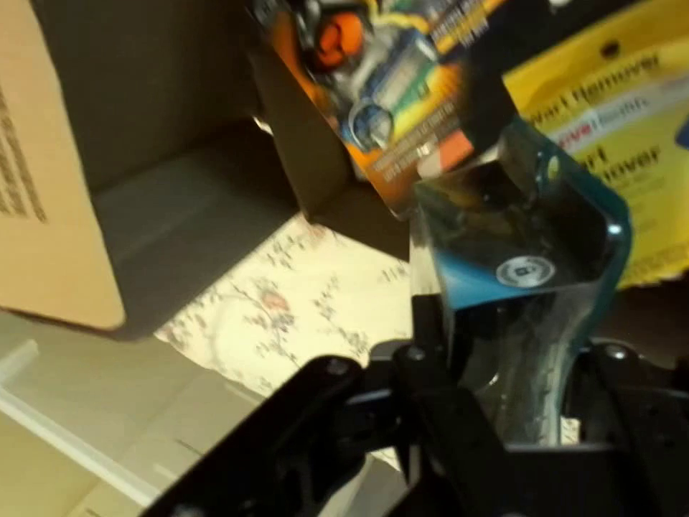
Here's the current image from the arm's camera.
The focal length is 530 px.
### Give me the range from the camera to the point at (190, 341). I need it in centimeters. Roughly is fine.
I'd estimate 65 cm.

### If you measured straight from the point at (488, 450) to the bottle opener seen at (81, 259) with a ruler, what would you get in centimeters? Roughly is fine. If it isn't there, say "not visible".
not visible

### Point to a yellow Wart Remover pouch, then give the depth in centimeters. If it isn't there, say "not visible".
(682, 161), 19 cm

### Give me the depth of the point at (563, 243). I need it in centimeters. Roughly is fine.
The point at (563, 243) sits about 13 cm away.

